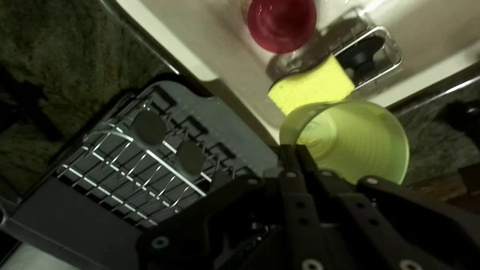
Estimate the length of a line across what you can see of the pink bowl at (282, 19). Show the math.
Real size ≈ 12.1 cm
Opposite edges: (248, 27), (315, 27)
Apparent size = 315 - 248 = 67 px
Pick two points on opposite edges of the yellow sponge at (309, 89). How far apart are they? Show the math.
Real size ≈ 11.4 cm
Opposite edges: (276, 105), (345, 73)
Apparent size = √((345 - 276)² + (105 - 73)²) = 76 px
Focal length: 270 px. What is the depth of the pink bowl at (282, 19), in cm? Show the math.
Distance from the camera = focal length × real size / apparent size = 270 × 12.1 / 67 = 48.8 cm
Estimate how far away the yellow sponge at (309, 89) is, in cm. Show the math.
Distance from the camera = focal length × real size / apparent size = 270 × 11.4 / 76 = 40.5 cm
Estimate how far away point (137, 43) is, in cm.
37.0
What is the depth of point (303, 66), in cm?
57.1
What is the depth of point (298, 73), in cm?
42.2
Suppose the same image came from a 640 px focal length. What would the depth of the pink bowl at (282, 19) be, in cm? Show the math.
Distance from the camera = focal length × real size / apparent size = 640 × 12.1 / 67 = 115.6 cm
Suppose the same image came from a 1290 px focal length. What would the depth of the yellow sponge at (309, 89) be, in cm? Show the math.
Distance from the camera = focal length × real size / apparent size = 1290 × 11.4 / 76 = 193.5 cm
